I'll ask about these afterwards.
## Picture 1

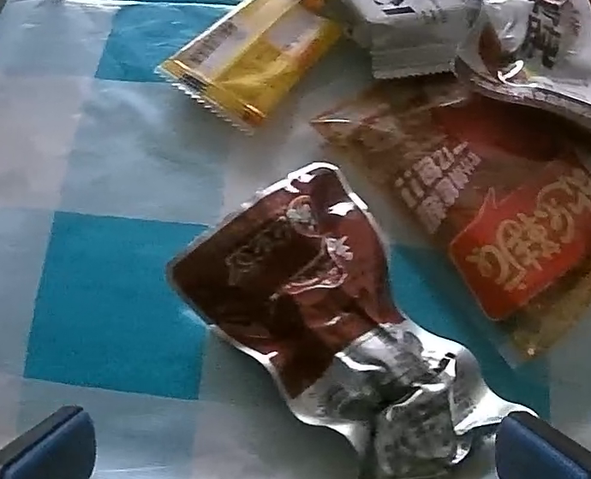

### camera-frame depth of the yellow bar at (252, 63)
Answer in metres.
0.22 meters

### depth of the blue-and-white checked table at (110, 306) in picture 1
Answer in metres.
0.19 meters

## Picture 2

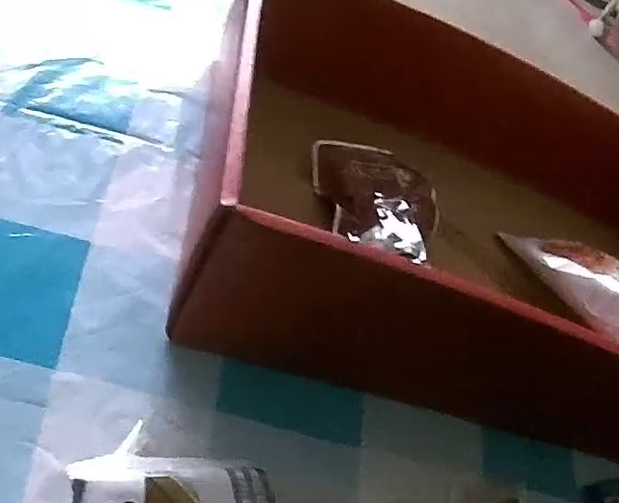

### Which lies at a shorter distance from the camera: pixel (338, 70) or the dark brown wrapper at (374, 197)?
the dark brown wrapper at (374, 197)

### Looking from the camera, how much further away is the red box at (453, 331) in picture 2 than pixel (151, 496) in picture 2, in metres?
0.05 meters

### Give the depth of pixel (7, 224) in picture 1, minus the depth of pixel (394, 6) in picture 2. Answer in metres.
-0.13 meters

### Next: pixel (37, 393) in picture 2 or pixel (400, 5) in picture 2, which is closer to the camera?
pixel (37, 393) in picture 2

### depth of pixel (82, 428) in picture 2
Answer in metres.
0.20 meters

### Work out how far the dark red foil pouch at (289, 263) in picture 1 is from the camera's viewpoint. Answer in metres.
0.18 meters

